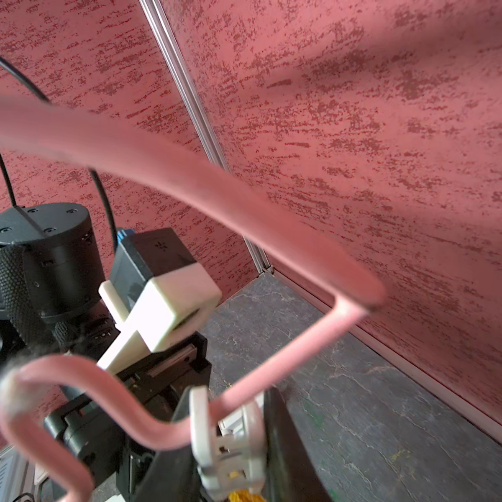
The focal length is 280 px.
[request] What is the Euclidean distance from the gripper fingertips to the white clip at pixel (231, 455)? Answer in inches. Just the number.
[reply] 0.6
